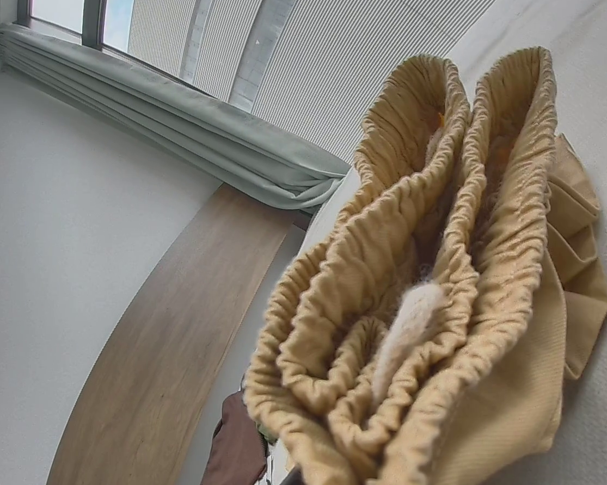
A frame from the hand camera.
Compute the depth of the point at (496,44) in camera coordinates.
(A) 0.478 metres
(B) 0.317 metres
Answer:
(B)
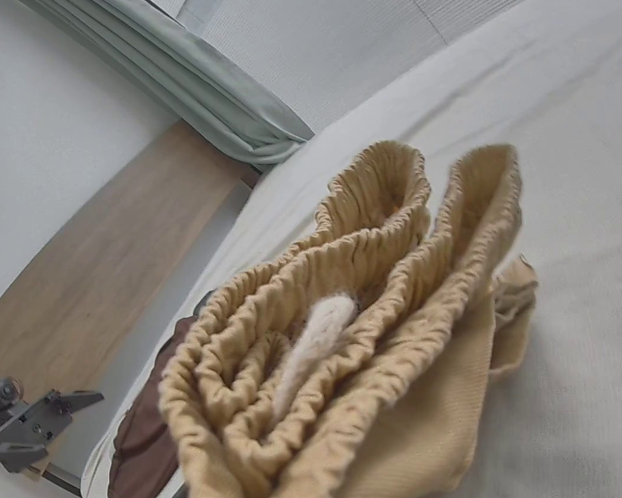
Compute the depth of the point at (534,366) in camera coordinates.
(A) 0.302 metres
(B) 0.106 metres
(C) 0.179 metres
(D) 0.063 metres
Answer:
(C)
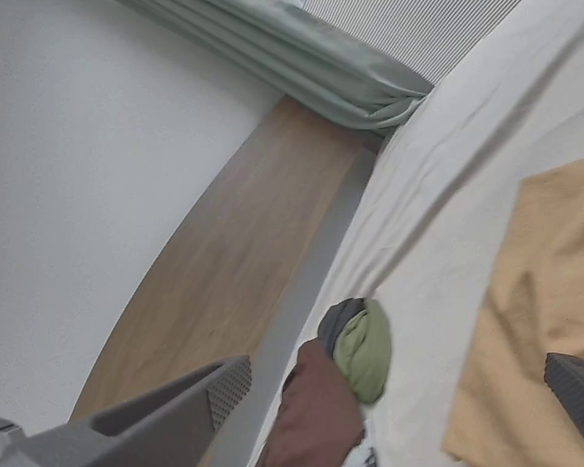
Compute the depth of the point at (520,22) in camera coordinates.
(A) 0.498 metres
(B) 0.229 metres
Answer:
(A)
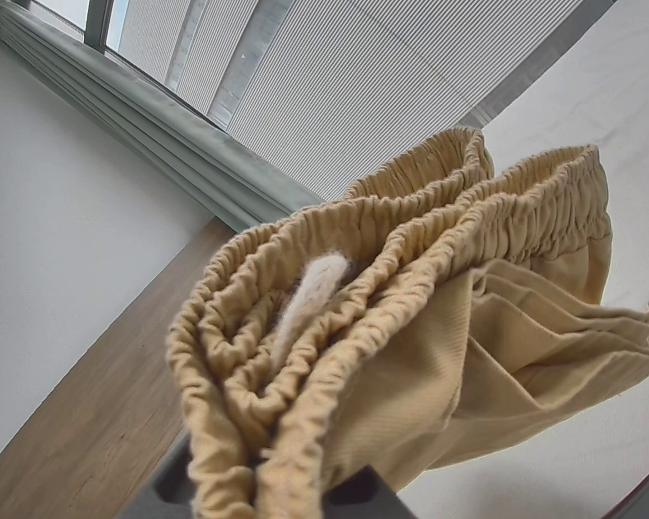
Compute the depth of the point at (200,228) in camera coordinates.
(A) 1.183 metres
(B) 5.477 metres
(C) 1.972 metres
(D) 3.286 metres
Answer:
(A)
